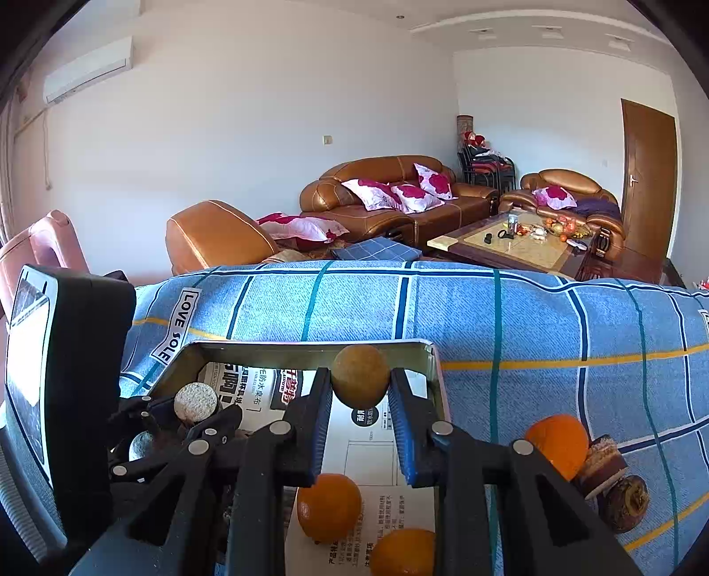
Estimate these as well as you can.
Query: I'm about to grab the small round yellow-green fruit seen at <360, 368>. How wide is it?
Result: About 24 mm across.
